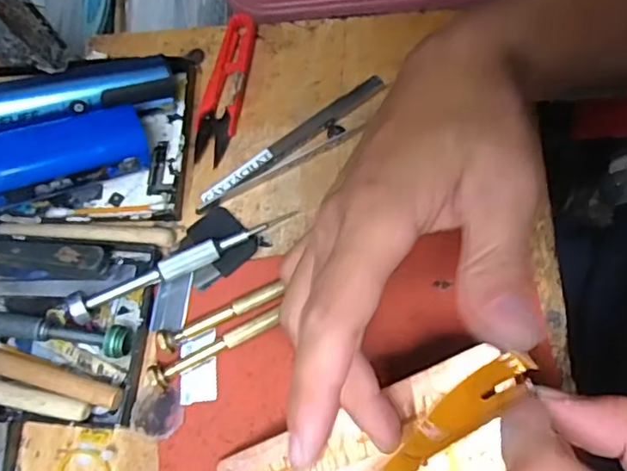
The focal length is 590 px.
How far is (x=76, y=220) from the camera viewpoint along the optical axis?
34.6 centimetres

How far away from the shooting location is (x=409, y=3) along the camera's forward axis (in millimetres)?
416

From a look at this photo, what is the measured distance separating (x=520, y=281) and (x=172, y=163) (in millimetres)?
235

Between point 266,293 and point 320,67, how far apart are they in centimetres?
14.7

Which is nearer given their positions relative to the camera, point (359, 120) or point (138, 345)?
point (138, 345)

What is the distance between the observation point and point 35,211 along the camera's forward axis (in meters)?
0.35

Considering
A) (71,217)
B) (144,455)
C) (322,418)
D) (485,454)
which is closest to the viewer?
(322,418)

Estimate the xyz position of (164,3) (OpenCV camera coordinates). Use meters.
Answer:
(-0.124, -0.194, 0.499)

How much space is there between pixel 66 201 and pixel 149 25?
8.32 inches

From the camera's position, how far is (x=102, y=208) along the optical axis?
35.0 centimetres

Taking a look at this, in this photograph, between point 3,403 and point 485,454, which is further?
point 3,403

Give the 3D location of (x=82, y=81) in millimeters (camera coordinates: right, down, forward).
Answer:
(-131, -87, 339)

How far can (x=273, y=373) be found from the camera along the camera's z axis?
1.012ft

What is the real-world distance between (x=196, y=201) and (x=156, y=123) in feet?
0.19

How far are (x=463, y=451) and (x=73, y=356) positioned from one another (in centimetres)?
20.9

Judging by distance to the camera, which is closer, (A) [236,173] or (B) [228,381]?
(B) [228,381]

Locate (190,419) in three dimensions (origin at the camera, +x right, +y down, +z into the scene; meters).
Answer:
(-0.063, 0.094, 0.305)

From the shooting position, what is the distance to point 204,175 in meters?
0.35

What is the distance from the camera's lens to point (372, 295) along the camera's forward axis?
0.637 ft

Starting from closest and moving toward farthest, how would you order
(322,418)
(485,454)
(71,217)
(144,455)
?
(322,418) < (485,454) < (144,455) < (71,217)

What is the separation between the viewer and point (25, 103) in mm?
325

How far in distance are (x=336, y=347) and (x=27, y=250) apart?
0.733 ft

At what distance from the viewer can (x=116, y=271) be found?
335 mm
